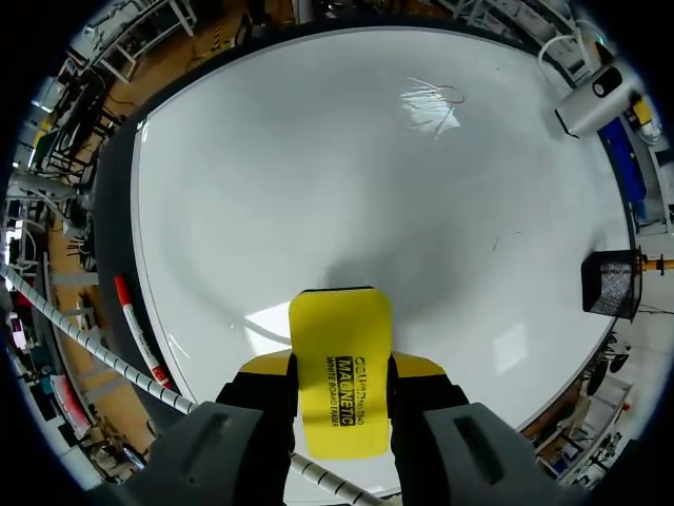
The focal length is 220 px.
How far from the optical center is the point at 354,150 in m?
0.168

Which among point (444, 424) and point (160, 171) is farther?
point (160, 171)

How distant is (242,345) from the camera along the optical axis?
162 mm

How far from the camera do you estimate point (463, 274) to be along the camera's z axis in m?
0.164

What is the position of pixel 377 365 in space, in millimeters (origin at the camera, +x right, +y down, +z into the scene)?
(16, 48, 91)

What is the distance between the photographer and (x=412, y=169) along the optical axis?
0.167 meters

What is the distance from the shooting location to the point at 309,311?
96mm

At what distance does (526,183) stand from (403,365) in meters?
0.226

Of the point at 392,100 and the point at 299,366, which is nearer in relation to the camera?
the point at 299,366

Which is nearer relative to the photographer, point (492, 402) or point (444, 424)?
point (444, 424)

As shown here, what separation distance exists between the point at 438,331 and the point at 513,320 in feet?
0.287

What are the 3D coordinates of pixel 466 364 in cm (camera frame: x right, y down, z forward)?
(11.1, 9.6, 16.1)

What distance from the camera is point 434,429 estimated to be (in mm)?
43

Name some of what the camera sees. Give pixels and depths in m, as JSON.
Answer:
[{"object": "eraser", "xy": [339, 370], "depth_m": 0.092}]

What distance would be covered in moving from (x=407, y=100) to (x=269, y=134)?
0.135 m

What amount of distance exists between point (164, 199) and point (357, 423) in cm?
24.9

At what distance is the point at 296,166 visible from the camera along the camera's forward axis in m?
0.168

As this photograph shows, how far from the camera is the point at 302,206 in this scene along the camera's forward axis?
0.546 feet
